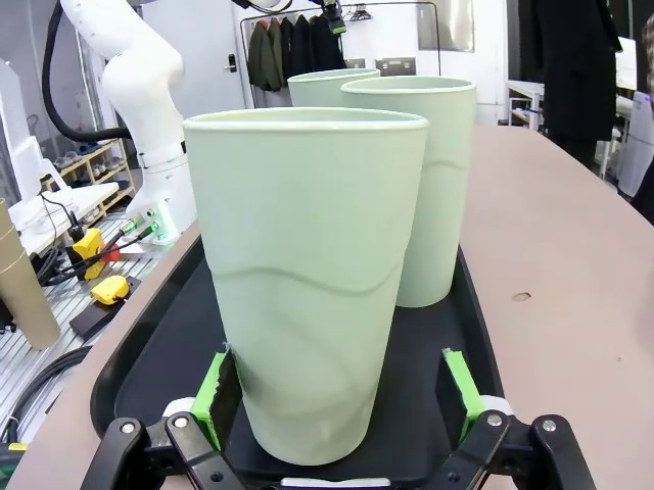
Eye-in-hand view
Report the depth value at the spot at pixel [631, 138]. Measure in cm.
201.5
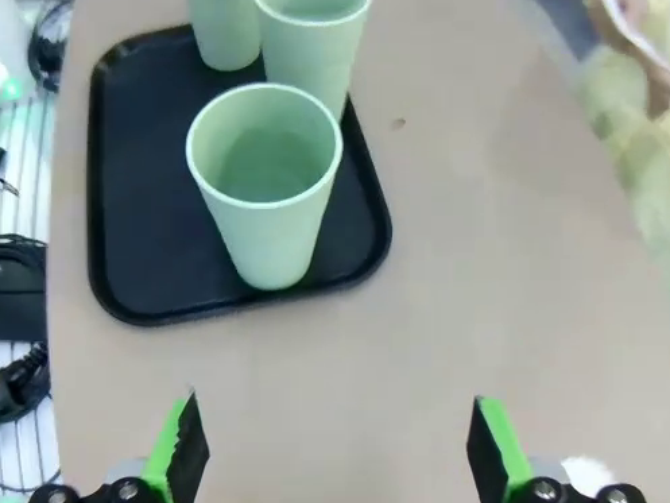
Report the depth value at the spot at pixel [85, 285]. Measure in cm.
38.8
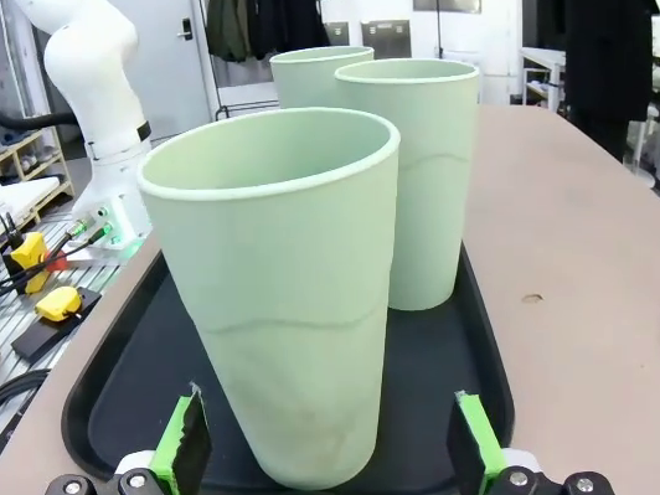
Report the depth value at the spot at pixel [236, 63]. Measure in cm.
385.3
